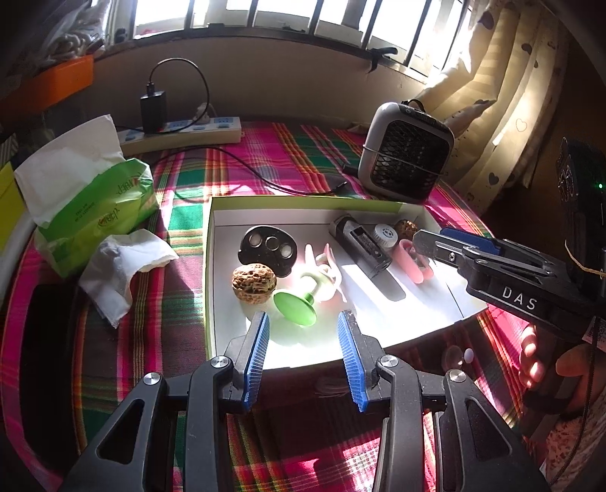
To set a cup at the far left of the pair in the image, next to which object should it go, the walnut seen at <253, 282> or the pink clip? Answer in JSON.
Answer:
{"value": "the walnut"}
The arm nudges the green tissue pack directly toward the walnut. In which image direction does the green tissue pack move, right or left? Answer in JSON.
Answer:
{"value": "right"}
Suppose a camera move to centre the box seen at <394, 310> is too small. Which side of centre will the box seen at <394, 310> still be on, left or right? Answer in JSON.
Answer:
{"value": "right"}
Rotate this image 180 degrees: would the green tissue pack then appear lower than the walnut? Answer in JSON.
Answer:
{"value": "yes"}
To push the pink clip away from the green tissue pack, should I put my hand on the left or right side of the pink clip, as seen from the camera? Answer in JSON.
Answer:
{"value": "left"}
